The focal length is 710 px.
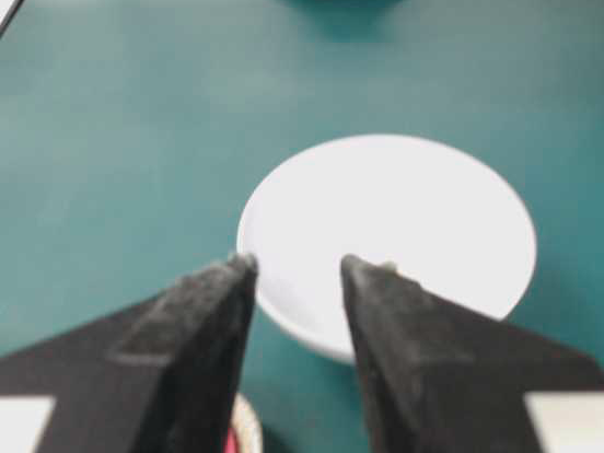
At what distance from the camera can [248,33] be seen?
63.1cm

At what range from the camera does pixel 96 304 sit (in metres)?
0.42

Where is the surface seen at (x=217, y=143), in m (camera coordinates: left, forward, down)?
(0.062, 0.526, -0.061)

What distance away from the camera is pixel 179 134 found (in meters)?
0.54

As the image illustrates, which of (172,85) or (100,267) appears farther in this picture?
(172,85)

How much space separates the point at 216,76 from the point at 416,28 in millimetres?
183

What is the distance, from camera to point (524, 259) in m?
0.35

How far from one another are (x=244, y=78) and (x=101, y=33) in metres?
0.15

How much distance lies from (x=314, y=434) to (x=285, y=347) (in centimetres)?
5.6

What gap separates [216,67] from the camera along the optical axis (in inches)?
23.44

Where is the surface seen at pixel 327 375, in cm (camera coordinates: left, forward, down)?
(-1.4, 38.4, 8.1)

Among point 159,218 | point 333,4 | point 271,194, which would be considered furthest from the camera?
point 333,4

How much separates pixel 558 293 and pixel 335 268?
134 mm

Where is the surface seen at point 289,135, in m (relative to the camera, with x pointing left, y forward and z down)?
(0.009, 0.530, -0.068)

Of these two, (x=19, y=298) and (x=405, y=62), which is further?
(x=405, y=62)

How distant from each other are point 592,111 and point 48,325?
0.41 m

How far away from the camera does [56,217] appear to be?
0.48m

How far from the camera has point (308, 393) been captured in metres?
0.38

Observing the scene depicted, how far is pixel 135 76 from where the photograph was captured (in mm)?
590

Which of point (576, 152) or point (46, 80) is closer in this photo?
point (576, 152)

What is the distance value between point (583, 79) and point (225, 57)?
0.29 m

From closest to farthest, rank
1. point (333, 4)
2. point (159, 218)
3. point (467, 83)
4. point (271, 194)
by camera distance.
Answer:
1. point (271, 194)
2. point (159, 218)
3. point (467, 83)
4. point (333, 4)

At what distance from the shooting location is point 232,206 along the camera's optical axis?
1.573 ft
